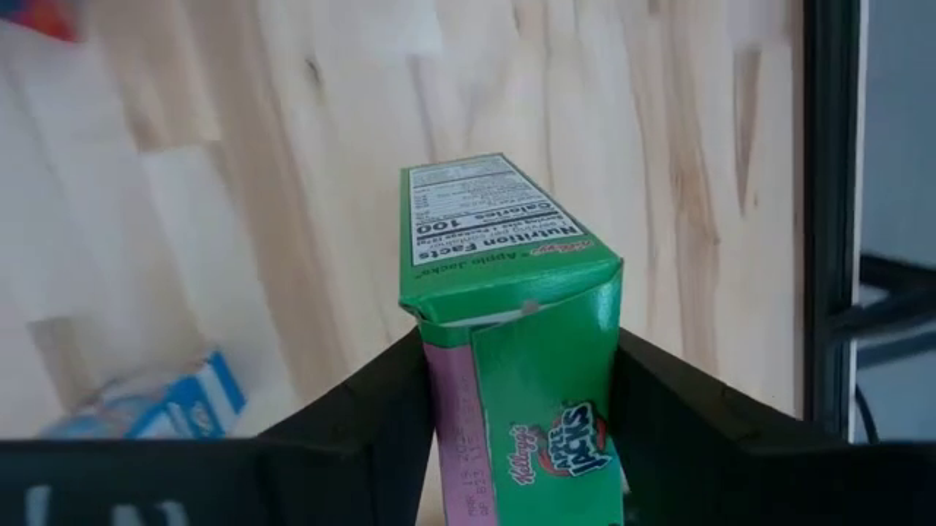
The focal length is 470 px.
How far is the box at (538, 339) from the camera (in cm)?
8.6
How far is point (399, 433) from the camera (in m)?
0.072
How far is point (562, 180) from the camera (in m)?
0.296
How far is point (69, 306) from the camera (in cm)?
26.5
